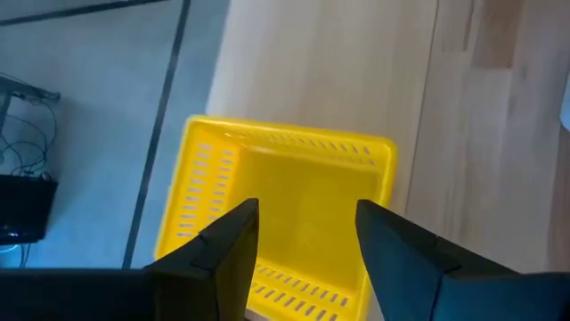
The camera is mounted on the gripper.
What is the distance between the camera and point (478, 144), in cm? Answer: Point (478, 144) appears at a camera distance of 30.9 centimetres.
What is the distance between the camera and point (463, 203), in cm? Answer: Point (463, 203) appears at a camera distance of 30.6 centimetres.
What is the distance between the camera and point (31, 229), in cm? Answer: Point (31, 229) appears at a camera distance of 210.9 centimetres.
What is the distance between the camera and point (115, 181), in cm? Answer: Point (115, 181) appears at a camera distance of 189.0 centimetres.
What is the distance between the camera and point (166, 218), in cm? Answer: Point (166, 218) appears at a camera distance of 21.7 centimetres.
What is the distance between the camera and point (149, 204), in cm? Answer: Point (149, 204) appears at a camera distance of 171.1 centimetres.
